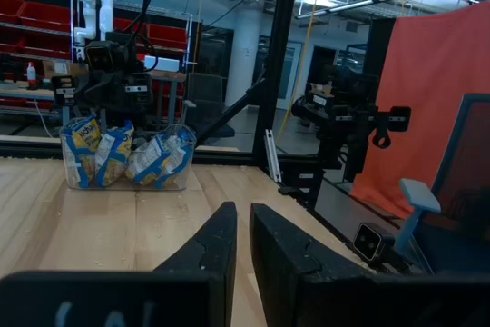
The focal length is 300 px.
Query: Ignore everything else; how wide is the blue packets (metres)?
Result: 0.058 metres or so.
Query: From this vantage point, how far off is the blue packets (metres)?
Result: It's about 0.542 metres away.
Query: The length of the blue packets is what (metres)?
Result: About 0.120 metres.
